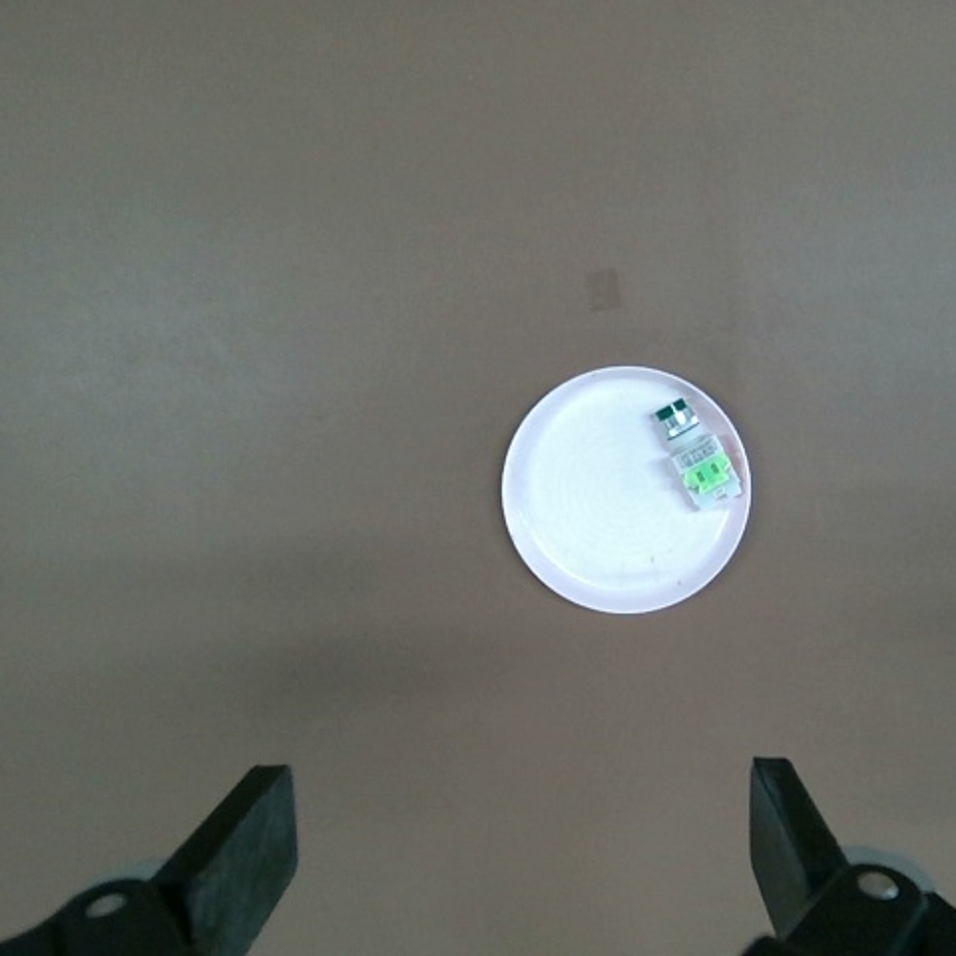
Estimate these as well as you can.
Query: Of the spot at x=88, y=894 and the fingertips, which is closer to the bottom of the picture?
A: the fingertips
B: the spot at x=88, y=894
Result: B
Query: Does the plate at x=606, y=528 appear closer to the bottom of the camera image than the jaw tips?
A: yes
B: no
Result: B
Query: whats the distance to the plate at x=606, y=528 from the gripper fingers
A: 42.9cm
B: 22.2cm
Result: A
